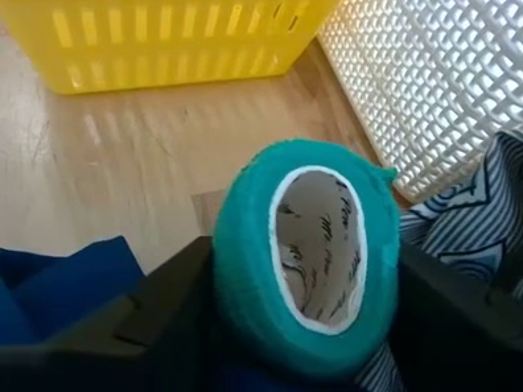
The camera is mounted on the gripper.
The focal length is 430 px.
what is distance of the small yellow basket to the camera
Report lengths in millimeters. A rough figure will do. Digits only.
123

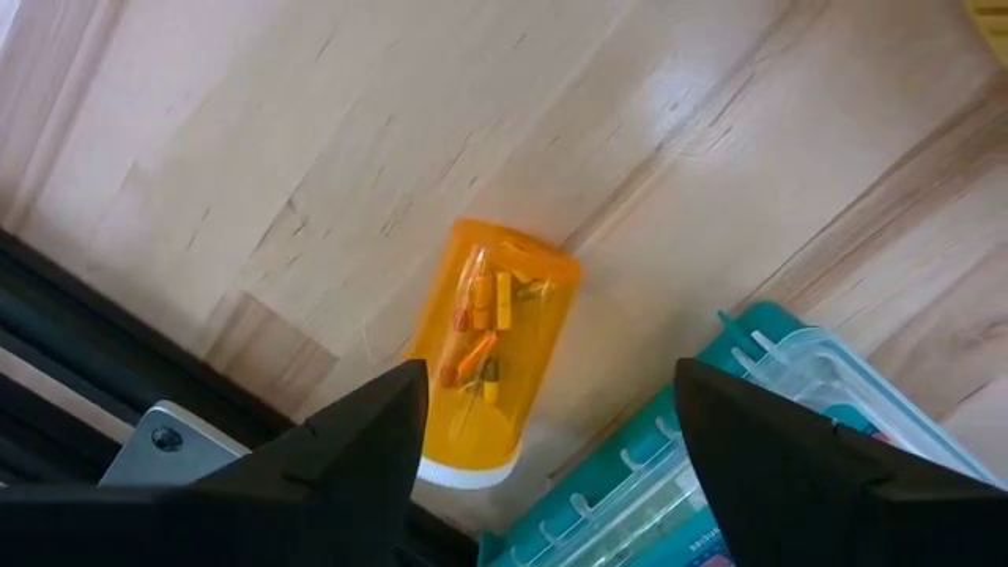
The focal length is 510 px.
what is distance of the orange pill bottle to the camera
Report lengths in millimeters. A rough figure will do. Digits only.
153

